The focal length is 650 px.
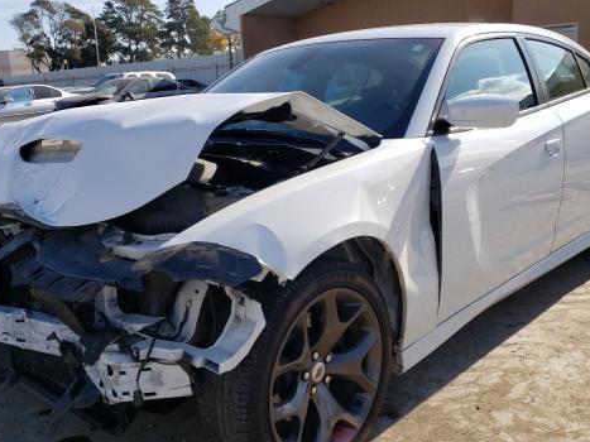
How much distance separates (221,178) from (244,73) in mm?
1111

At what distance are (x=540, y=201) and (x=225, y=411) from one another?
2.11 meters

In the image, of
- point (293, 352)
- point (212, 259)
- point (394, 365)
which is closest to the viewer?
point (212, 259)

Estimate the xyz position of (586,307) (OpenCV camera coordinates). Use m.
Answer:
(1.73, 0.51, 3.87)

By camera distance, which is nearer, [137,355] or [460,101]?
[137,355]

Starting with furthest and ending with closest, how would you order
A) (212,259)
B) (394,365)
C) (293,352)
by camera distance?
(394,365) → (293,352) → (212,259)

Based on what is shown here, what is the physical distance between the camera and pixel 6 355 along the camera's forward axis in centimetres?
261

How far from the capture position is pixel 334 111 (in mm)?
2647

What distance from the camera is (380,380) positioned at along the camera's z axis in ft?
8.27

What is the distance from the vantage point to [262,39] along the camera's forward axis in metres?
19.2

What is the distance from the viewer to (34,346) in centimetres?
221

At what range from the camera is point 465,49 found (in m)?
3.20

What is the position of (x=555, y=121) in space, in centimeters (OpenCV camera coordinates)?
(141, -54, 353)

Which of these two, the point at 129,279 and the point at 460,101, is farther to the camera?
the point at 460,101

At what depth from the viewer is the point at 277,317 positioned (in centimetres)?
204

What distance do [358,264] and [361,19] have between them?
1731 cm

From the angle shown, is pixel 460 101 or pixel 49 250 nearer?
pixel 49 250

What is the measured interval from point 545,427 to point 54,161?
227 cm

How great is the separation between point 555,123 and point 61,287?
2.70 metres

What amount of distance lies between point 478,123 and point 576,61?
1.93 m

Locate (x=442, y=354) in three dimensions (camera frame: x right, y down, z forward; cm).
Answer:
(76, 69, 336)

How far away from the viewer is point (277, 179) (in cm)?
275

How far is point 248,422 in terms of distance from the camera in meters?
2.02
